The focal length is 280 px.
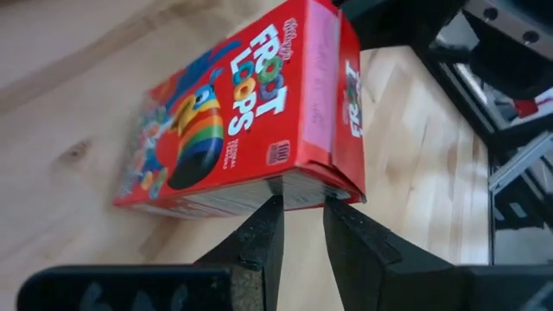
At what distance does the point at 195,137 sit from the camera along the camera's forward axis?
113 millimetres

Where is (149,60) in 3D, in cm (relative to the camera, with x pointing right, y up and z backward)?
(-9.3, 6.9, -19.8)

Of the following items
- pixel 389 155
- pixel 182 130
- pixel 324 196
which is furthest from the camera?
pixel 389 155

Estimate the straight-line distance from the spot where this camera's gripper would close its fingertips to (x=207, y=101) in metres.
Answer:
0.059

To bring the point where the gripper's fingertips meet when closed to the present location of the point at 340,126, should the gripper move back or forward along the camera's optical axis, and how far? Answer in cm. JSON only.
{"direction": "back", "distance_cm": 1.9}

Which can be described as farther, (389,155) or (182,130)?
(389,155)

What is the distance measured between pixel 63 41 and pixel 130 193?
0.110 meters

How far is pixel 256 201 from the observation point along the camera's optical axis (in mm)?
114

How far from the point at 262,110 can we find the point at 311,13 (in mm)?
37

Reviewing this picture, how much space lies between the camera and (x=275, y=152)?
0.083 m

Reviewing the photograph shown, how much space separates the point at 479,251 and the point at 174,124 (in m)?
0.456

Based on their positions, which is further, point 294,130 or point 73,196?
point 73,196

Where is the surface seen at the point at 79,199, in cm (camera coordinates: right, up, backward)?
(-10.7, -2.2, -14.9)

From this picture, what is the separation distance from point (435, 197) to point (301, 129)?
14.23 inches

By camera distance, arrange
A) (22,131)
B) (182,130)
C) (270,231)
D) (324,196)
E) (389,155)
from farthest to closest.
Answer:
(389,155)
(22,131)
(182,130)
(324,196)
(270,231)

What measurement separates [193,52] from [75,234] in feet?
0.502

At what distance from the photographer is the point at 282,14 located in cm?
10.3

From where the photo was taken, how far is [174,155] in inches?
4.78

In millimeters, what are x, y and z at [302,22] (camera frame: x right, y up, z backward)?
(8, 46, -95)

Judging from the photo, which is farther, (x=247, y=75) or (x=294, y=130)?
(x=247, y=75)

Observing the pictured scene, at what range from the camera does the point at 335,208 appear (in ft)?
0.299

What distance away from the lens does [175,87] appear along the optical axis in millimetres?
146

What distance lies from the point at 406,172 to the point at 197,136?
308 mm

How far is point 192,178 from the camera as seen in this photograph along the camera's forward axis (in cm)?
10.6

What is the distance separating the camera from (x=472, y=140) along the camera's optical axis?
0.520 metres

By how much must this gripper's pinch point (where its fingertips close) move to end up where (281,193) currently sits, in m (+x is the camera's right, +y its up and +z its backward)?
(-0.009, 0.007, 0.010)

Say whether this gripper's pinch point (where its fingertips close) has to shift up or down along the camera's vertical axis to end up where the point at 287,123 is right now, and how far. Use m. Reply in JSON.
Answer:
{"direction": "up", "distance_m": 0.030}
